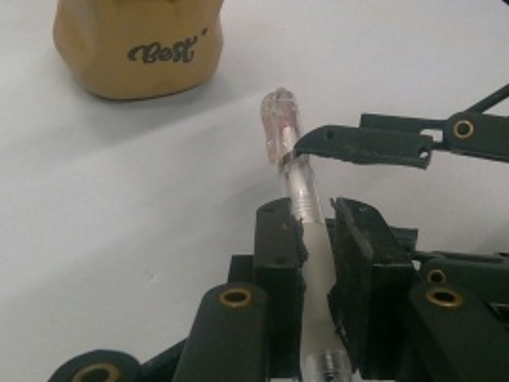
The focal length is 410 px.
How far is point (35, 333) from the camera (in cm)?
15.2
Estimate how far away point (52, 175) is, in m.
0.187
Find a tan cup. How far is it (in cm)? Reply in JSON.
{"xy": [139, 46], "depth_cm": 18.8}
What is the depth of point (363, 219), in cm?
9.2
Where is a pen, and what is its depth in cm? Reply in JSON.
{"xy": [325, 367], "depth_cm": 8.2}
